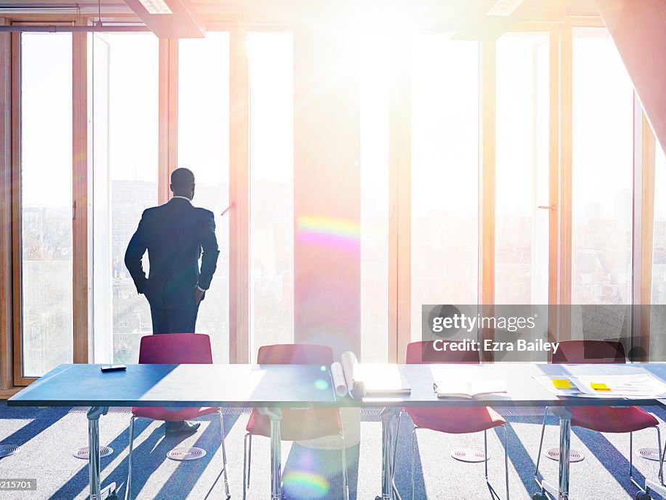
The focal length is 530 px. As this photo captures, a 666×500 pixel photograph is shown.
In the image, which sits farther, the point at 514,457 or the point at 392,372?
the point at 514,457

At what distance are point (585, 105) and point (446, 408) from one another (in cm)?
338

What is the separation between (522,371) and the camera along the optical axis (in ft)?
9.35

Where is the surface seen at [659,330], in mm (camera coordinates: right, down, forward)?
(3150, 775, 4978)

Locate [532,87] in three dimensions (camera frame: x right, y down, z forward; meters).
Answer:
(1.90, -1.55, 4.96)

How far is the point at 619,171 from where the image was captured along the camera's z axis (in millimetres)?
4939

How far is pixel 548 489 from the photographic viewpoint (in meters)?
2.97

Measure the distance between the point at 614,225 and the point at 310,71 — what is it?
3.22 m

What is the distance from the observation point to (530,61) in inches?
196

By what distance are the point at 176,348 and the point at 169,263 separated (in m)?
0.74

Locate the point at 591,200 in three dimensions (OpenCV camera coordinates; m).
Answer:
(2.47, -0.47, 4.94)

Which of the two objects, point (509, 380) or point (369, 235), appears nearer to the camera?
point (509, 380)

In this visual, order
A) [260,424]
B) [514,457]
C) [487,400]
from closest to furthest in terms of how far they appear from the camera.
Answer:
[487,400] < [260,424] < [514,457]

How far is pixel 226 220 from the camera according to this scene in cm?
497

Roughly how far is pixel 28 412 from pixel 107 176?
85.8 inches

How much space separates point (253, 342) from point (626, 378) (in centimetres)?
325

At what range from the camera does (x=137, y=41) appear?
500cm

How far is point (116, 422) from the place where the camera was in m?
4.30

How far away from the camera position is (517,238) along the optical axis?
501cm

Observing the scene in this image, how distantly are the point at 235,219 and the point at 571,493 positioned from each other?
3437 millimetres

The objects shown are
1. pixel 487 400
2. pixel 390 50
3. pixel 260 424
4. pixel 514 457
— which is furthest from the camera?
pixel 390 50

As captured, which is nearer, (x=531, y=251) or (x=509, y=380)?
(x=509, y=380)

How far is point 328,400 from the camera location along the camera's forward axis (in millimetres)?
2324
